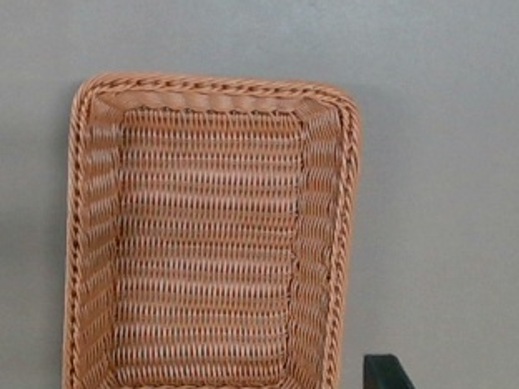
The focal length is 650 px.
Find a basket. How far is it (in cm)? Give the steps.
Pixel: (210, 185)
Endpoints: (69, 260), (345, 269)
Size in the image = sqrt((345 - 69)^2 + (269 - 260)^2) = 276 px
Real size ≈ 24.0 cm
Distance = focal length * real size / size in the image = 650 * 24.0 / 276 = 56.5 cm
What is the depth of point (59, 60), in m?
0.59
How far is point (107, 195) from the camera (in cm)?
58.3
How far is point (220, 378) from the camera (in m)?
0.63
